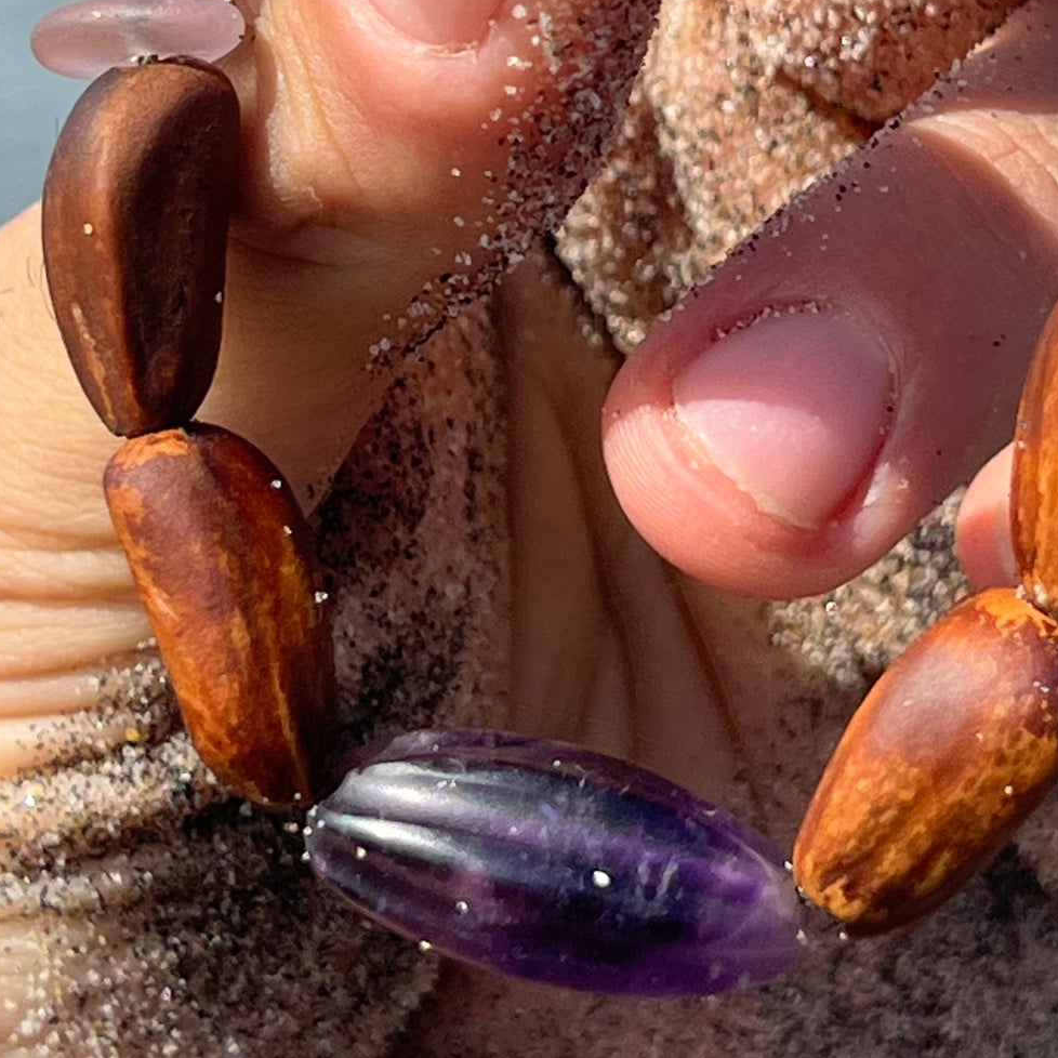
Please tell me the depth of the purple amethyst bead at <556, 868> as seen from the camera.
16.5 cm.
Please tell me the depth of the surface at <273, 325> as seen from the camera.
17.9 cm.
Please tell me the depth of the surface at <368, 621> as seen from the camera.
21.0 cm.
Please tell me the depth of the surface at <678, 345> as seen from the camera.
18.1 cm.
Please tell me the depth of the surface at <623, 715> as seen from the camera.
24.2 cm.
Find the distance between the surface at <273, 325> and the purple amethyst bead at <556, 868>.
3.5 cm.
